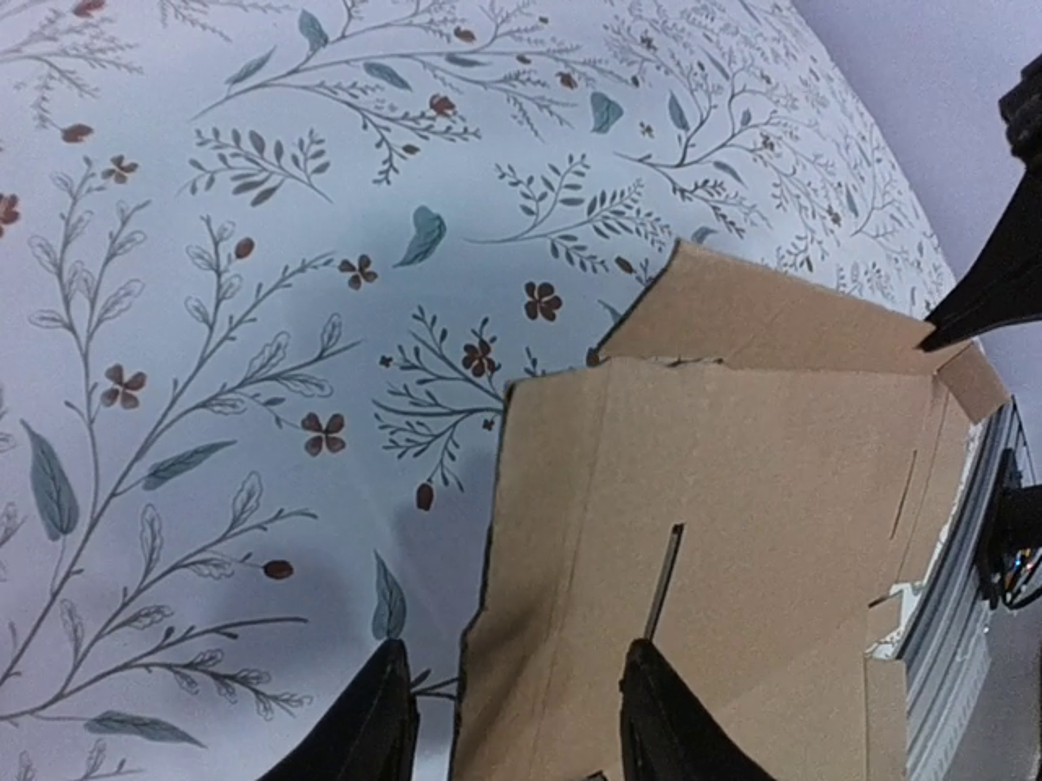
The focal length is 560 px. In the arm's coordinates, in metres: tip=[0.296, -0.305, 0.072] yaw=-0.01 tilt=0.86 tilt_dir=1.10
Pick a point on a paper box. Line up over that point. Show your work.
Paper box: at (801, 451)
Spot straight below the gripper: (409, 623)
Offset right in the picture ≈ 0.106 m
Offset up in the picture ≈ 0.049 m
Picture right, in the arm's axes = (cos(yaw), sin(yaw)) = (cos(-0.01), sin(-0.01)) = (1.000, -0.010)
Picture up, in the arm's axes = (-sin(yaw), cos(yaw)) = (0.010, 1.000)
Move = offset right × picture right + offset up × picture up = 0.106 × (1.000, -0.010) + 0.049 × (0.010, 1.000) = (0.106, 0.048) m
New position = tip + move = (0.296, -0.305) + (0.106, 0.048) = (0.402, -0.257) m
Distance to move = √(0.106² + 0.048²) = 0.116 m
Already lined up (within 0.02 m)? 0.116 ≥ 0.02, so no
